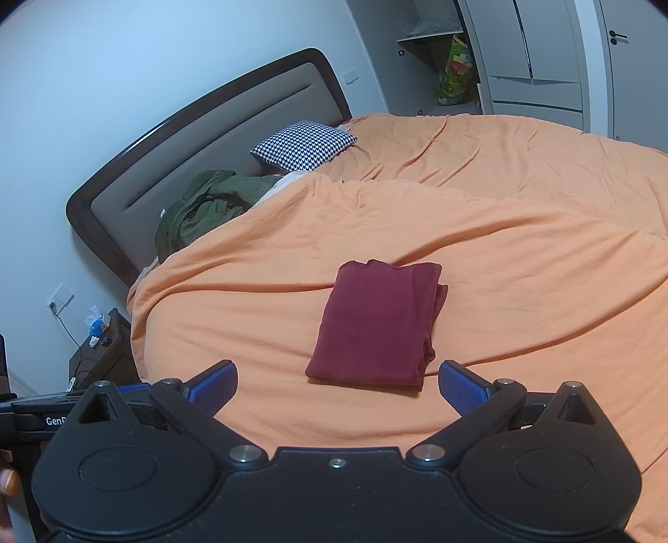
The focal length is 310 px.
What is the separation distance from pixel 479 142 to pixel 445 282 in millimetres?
934

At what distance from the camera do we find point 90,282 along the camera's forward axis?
130.5 cm

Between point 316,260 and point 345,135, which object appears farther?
point 345,135

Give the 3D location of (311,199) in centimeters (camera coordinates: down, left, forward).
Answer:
(-28.3, 8.9, 94.7)

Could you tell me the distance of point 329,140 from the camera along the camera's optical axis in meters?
1.525

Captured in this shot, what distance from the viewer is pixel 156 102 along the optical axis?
125.8 cm

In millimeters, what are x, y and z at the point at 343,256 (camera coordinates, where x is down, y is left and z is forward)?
(-80, -8, 742)

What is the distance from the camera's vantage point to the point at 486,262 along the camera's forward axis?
0.580m

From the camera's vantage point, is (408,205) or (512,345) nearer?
(512,345)

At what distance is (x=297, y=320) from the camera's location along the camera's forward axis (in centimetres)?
62.3

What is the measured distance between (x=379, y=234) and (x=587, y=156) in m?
0.970

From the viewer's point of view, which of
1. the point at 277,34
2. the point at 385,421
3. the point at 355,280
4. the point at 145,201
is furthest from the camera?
the point at 277,34

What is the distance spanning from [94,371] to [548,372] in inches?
69.41

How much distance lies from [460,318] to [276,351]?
34.9 cm

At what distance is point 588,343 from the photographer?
0.394 metres

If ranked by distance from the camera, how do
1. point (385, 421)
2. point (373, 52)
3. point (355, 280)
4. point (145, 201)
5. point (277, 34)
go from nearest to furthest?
point (385, 421) < point (355, 280) < point (145, 201) < point (277, 34) < point (373, 52)

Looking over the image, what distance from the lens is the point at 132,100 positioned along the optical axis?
1.163 m

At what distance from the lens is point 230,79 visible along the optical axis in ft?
4.920

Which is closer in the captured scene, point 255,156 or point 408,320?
point 408,320

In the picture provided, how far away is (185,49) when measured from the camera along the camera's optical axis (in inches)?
48.54

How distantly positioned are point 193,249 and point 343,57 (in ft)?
7.229

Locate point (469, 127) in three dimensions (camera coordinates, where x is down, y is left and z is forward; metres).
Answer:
(-0.788, -0.629, 1.269)

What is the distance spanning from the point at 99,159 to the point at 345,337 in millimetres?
1592
